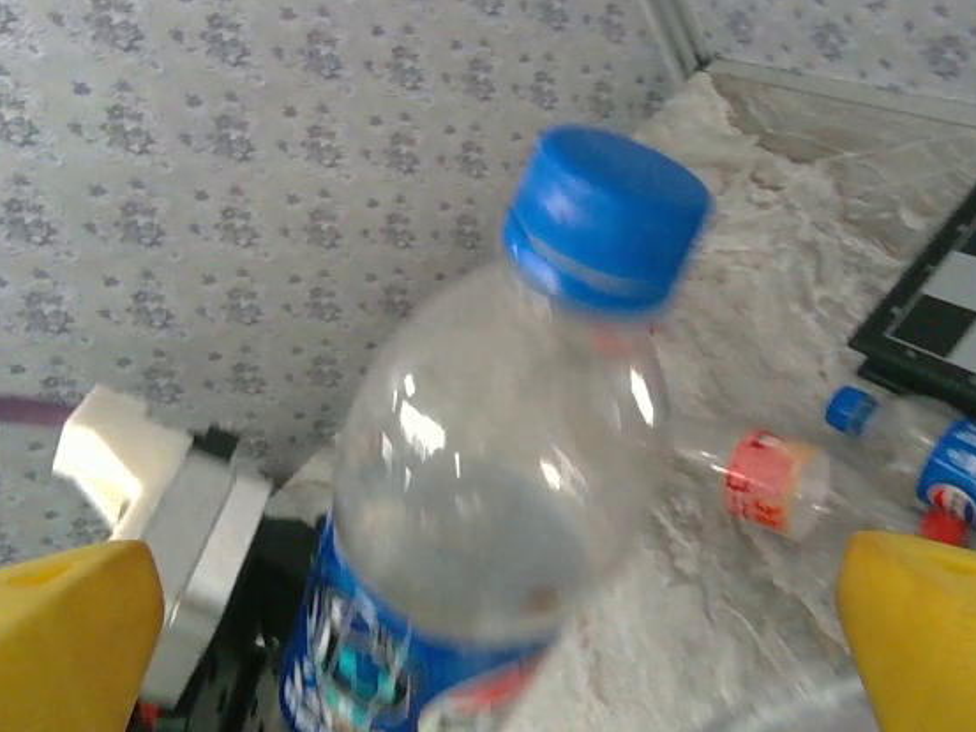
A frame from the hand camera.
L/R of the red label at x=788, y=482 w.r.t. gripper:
right
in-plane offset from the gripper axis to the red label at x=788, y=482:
18.1 centimetres right, then 20.4 centimetres down
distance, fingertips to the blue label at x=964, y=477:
38.9 centimetres
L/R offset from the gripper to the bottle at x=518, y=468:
0.3 centimetres right
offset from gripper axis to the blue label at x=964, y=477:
26.0 centimetres right, then 17.3 centimetres down
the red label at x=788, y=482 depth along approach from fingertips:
26.5 centimetres
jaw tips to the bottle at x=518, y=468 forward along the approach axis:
2.3 centimetres
